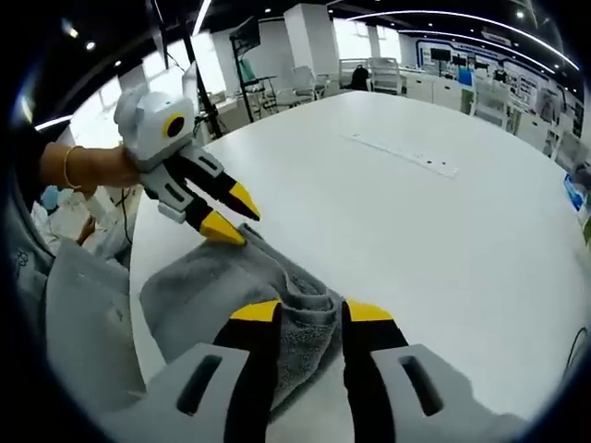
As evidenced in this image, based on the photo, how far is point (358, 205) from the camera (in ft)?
0.885

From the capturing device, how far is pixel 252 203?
21.8cm

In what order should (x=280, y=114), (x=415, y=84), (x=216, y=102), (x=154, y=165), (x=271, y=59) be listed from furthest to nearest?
1. (x=271, y=59)
2. (x=216, y=102)
3. (x=415, y=84)
4. (x=280, y=114)
5. (x=154, y=165)

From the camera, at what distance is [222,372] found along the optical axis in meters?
0.043

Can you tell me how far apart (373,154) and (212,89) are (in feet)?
15.414

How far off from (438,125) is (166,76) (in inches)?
191.24

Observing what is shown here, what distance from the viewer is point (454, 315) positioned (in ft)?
0.434

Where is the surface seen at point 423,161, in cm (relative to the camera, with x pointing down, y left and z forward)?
(-10.5, -23.0, 32.2)

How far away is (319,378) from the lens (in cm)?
12.4

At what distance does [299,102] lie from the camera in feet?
9.186

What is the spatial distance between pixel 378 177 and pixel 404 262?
0.540 feet

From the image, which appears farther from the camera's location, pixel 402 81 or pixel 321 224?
pixel 402 81

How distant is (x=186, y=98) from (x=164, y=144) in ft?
0.165

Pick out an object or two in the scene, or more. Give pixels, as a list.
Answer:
- towel (207, 286)

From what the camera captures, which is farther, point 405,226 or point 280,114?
point 280,114

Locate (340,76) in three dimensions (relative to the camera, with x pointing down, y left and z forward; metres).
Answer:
(-2.088, -0.525, 2.357)

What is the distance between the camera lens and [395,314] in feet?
0.507

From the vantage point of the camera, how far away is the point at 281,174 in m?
0.369
